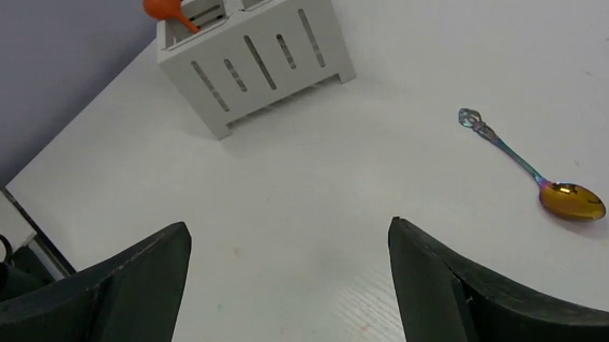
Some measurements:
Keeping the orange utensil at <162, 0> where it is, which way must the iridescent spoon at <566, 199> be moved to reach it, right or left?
left
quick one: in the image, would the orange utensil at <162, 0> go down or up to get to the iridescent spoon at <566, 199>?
down
